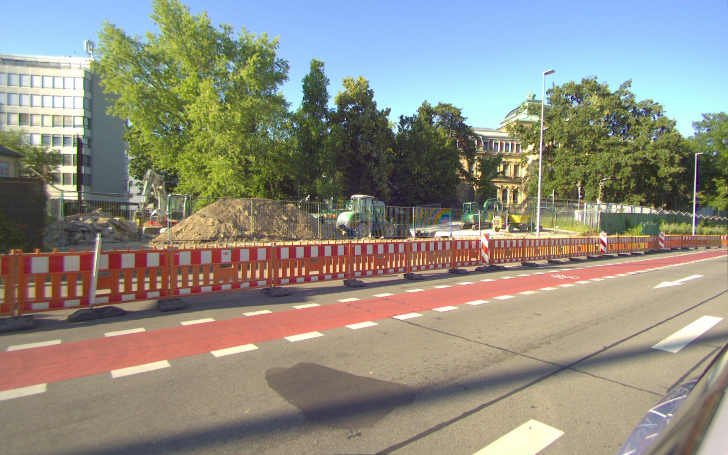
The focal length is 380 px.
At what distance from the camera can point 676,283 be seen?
9.93 meters

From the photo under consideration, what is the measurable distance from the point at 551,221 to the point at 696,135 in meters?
51.8

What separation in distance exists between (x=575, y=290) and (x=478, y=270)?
4.05 meters

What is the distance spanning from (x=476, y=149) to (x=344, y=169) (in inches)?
1264

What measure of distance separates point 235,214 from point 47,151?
57510 mm

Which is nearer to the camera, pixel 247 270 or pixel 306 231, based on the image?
pixel 247 270

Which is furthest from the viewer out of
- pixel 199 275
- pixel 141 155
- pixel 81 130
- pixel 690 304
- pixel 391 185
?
pixel 81 130

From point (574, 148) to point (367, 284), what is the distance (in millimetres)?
56944

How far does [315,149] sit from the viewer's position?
40888mm

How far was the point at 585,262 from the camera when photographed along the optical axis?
627 inches

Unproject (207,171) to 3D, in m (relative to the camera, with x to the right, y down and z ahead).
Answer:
(-14.23, -4.63, 35.29)

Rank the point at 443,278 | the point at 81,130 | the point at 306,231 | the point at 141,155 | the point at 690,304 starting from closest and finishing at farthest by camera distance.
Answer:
the point at 690,304, the point at 443,278, the point at 306,231, the point at 141,155, the point at 81,130

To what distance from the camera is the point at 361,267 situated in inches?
484

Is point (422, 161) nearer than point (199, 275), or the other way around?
point (199, 275)

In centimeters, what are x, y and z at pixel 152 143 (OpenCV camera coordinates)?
(-1966, -728, 3586)

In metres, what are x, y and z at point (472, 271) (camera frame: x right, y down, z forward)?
(3.70, 1.52, 12.31)

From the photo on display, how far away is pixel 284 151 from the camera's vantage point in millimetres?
55479

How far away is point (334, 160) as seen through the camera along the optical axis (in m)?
45.0

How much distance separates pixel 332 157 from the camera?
44807 mm

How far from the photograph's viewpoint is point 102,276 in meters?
9.16

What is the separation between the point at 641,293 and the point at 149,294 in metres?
10.4

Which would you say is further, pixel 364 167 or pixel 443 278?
pixel 364 167

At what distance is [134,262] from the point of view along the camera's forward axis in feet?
22.4
